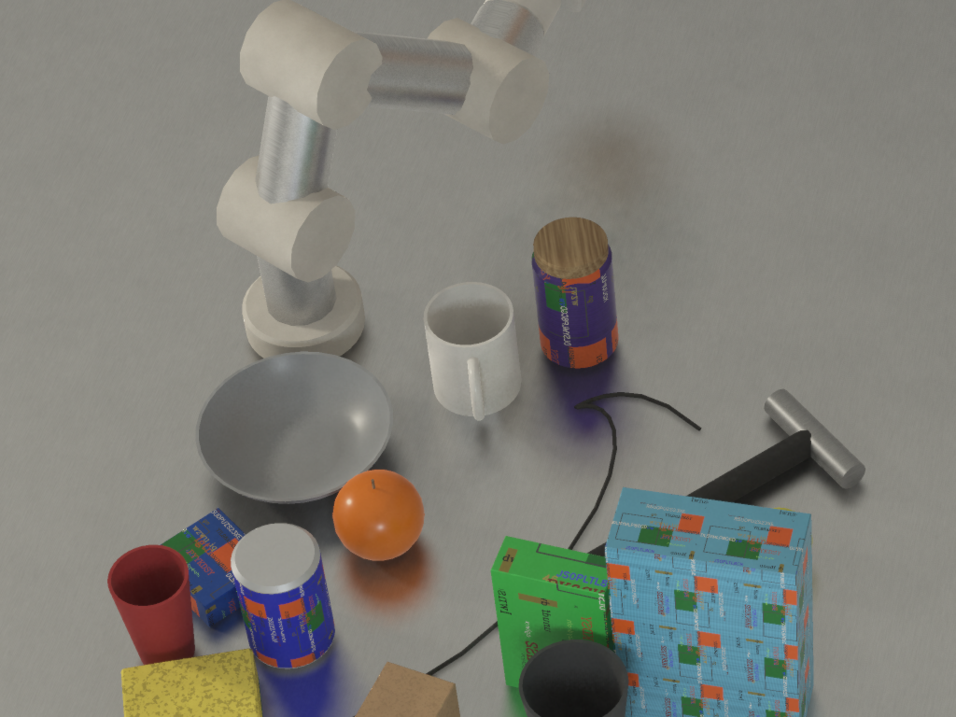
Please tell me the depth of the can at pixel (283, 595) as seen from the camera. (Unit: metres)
2.54m.
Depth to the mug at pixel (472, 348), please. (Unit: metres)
2.73m.
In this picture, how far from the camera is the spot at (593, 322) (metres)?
2.77m.
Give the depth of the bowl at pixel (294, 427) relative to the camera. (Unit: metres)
2.80m.
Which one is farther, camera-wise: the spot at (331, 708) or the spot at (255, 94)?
The spot at (255, 94).
